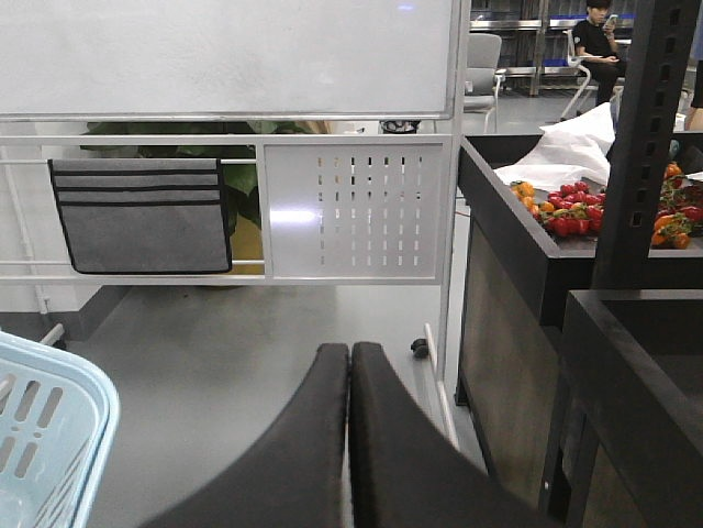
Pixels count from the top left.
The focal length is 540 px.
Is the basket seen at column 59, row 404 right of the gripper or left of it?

left

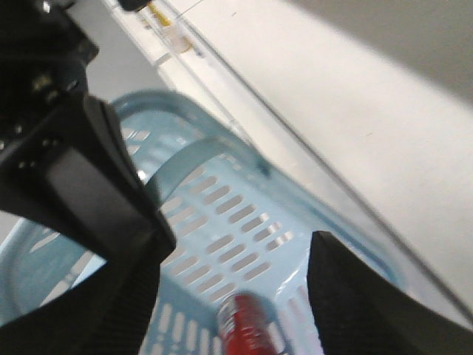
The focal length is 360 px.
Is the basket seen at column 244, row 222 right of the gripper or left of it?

right

